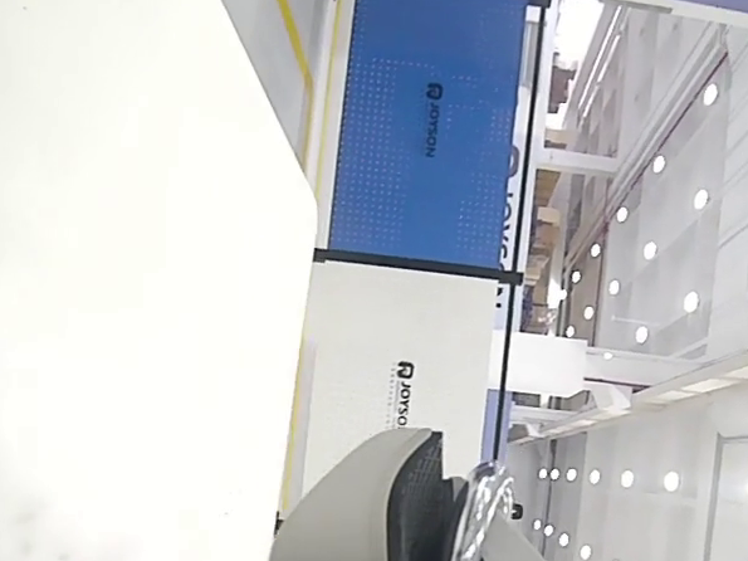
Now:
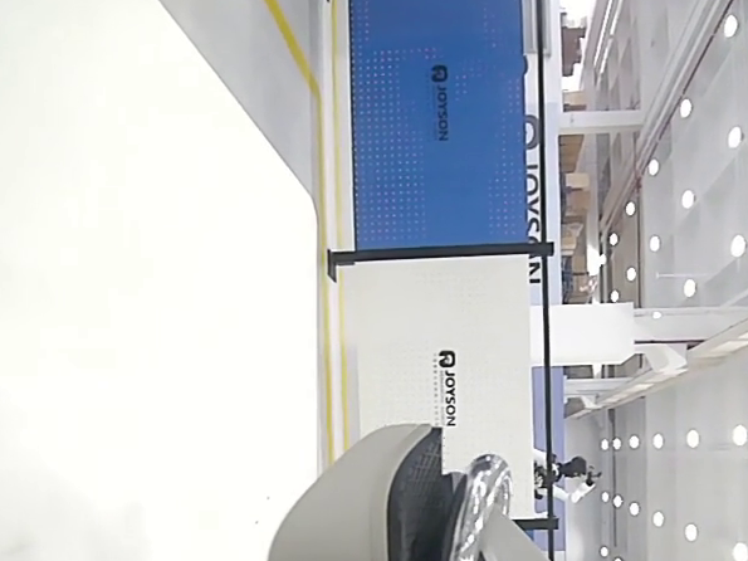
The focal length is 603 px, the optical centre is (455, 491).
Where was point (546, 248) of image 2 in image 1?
[515, 277]
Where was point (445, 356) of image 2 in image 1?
[404, 367]
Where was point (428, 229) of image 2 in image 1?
[401, 240]
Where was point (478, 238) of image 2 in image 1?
[450, 256]
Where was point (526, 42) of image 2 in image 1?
[521, 75]
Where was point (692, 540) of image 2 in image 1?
out of view
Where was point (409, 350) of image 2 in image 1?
[368, 356]
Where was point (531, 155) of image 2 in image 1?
[510, 184]
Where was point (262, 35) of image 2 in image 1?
[263, 21]
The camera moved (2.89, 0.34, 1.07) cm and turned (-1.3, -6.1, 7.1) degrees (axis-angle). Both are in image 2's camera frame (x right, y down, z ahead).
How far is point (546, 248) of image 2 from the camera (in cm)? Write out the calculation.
In image 1: (515, 277)
Lens distortion: small
With the camera's turn undone = (515, 277) rotated by (1.3, 6.1, -7.1) degrees = (553, 248)
Shift in x = 553 − 546 = 7 px, too small to triangulate
Depth by eye ≈ 310.6 cm
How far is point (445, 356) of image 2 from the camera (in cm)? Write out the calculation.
In image 1: (404, 367)
Lens distortion: small
With the camera's turn undone = (404, 367) rotated by (1.3, 6.1, -7.1) degrees = (452, 357)
Shift in x = 452 − 445 = 7 px, too small to triangulate
Depth by eye ≈ 316.6 cm
